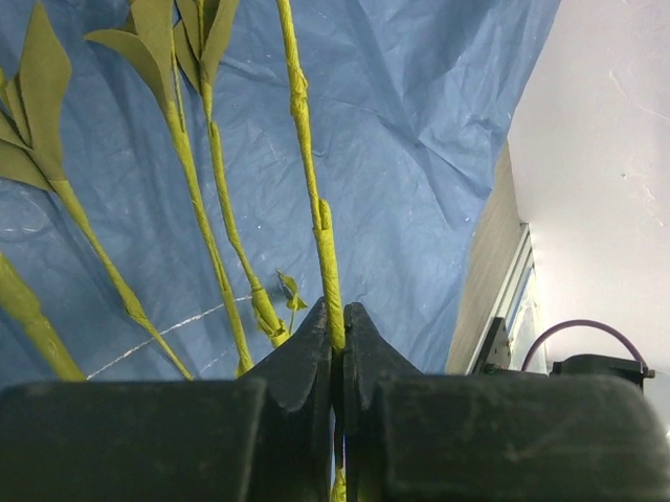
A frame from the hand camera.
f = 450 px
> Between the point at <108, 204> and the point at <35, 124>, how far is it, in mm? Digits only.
33
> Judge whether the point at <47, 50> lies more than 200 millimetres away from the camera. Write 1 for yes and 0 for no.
0
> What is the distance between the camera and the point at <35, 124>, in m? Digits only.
0.131
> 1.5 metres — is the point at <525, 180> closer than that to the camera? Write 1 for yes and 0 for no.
1
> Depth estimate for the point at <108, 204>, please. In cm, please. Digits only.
15.6
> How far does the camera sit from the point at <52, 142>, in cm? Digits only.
13.7
